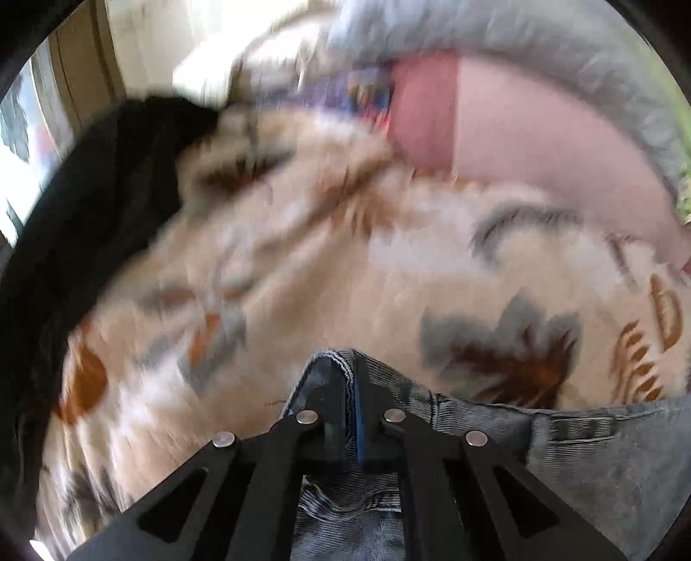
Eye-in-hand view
- estimated depth of pixel 188,231: 0.247 metres
- range to pixel 366,112: 0.308 metres
- pixel 187,424 depth estimate: 0.116 metres
